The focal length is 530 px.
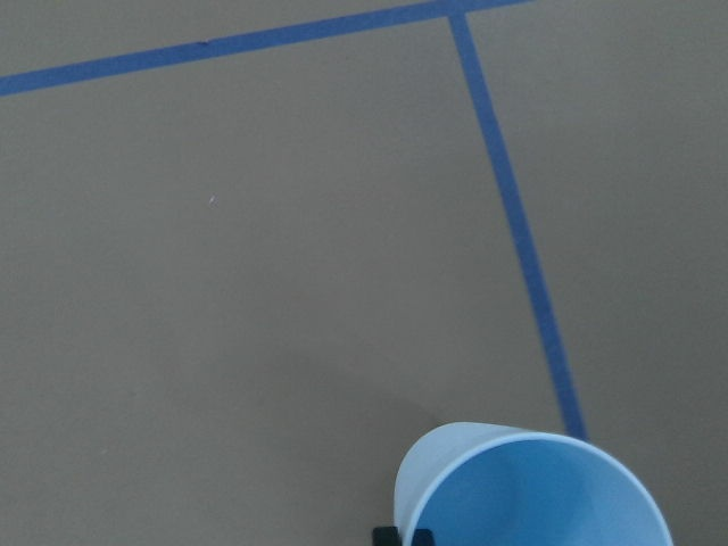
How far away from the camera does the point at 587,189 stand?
0.278 m

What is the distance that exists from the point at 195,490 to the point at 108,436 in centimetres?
4.6

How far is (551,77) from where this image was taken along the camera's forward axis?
0.286 meters

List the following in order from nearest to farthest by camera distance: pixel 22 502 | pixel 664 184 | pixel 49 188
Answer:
pixel 22 502 < pixel 49 188 < pixel 664 184

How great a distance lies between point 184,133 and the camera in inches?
10.30

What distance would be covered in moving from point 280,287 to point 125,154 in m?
0.100

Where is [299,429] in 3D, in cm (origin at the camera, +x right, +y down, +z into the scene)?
(-3.0, 7.2, 24.6)

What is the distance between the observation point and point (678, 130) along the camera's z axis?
0.950 ft

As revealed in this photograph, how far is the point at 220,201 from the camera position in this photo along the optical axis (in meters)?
0.258

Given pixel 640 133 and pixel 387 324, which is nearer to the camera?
pixel 387 324

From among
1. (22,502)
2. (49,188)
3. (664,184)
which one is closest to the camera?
(22,502)

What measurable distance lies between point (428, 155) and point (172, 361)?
16.1cm

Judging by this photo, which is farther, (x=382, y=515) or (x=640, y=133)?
(x=640, y=133)

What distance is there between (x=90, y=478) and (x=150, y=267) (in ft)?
0.320

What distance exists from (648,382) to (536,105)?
155mm

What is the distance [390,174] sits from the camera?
0.882ft

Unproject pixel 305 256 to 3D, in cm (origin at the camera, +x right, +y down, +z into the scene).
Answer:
(-2.9, -0.9, 25.8)

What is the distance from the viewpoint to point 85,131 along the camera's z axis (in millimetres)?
257

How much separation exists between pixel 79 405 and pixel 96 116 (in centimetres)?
13.8

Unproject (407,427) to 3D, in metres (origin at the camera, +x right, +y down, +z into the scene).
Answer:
(0.021, 0.072, 0.251)

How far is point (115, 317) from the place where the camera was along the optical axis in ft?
0.806

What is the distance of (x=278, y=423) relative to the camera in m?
0.246
